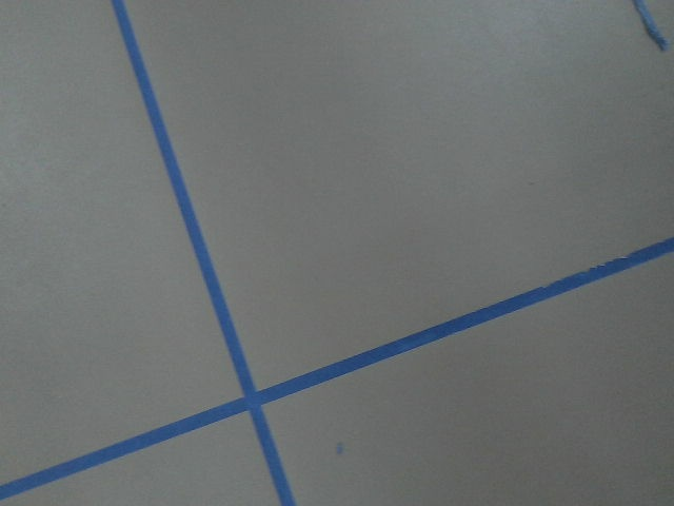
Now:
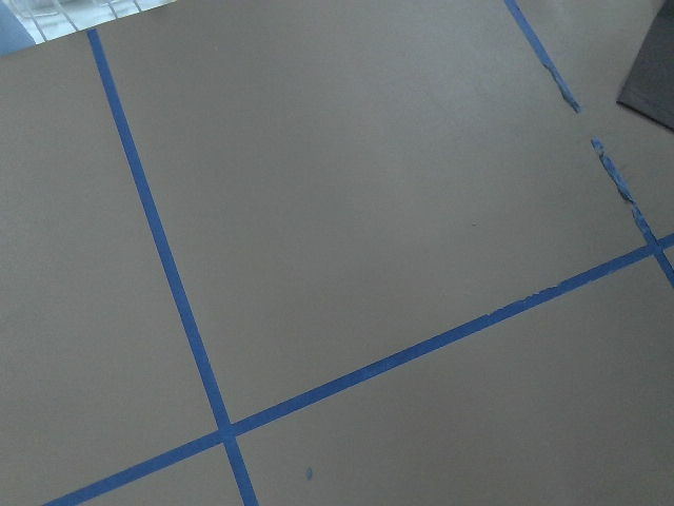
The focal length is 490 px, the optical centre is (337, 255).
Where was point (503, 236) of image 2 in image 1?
[566, 196]
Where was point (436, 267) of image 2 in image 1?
[486, 229]
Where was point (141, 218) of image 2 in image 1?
[161, 167]
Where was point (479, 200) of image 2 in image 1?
[540, 154]
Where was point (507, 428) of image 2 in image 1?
[556, 410]
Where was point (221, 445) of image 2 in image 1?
[247, 413]
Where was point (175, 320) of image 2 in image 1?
[198, 280]
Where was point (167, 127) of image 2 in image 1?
[189, 63]
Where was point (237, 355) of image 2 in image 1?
[264, 320]
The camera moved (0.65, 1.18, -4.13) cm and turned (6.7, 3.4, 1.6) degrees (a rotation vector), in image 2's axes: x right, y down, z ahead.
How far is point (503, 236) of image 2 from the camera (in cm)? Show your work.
Match in image 1: (566, 196)
Lens distortion: small
With the camera's turn undone = (566, 196) rotated by (-6.7, -3.4, -1.6) degrees = (529, 249)
Disparity in x = 529 - 503 = 26 px
Pixels from centre = 529 - 337 = 192 px
Depth = (focal length * move right - pixels from centre * move ahead) / disparity = (490 * 0.65 - 192 * (-4.13)) / 26 = (318.5 - (-792.96)) / 26 = 1111.46 / 26 = 42.7 cm
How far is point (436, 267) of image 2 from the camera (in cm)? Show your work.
Match in image 1: (486, 229)
Lens distortion: small
With the camera's turn undone = (486, 229) rotated by (-6.7, -3.4, -1.6) degrees = (455, 283)
Disparity in x = 455 - 436 = 19 px
Pixels from centre = 455 - 337 = 118 px
Depth = (focal length * move right - pixels from centre * move ahead) / disparity = (490 * 0.65 - 118 * (-4.13)) / 19 = (318.5 - (-487.34)) / 19 = 805.84 / 19 = 42.4 cm
